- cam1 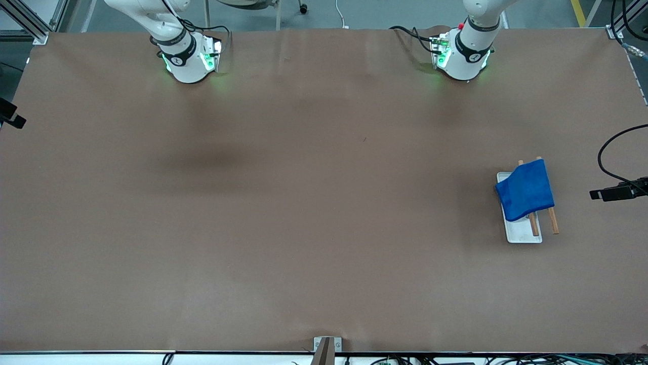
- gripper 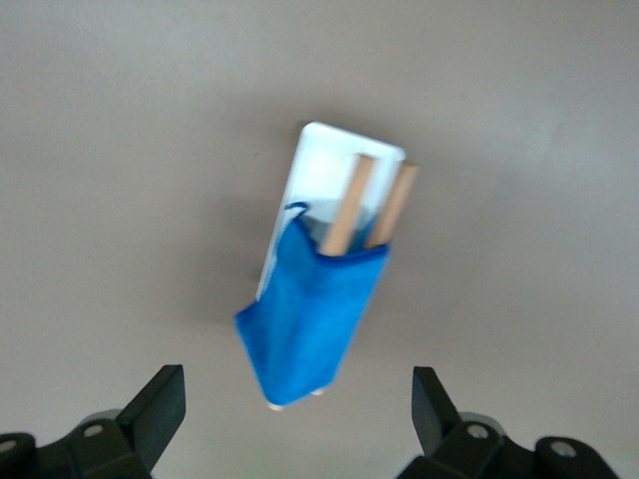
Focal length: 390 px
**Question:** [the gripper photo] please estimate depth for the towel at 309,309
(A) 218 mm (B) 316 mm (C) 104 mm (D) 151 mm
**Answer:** B

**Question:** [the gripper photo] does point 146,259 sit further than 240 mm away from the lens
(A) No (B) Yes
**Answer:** B

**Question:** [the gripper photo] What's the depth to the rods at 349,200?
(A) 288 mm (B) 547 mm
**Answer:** A

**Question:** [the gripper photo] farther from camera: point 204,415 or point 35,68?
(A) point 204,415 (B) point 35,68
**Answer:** A

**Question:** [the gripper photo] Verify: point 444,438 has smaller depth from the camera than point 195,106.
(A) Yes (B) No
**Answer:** A

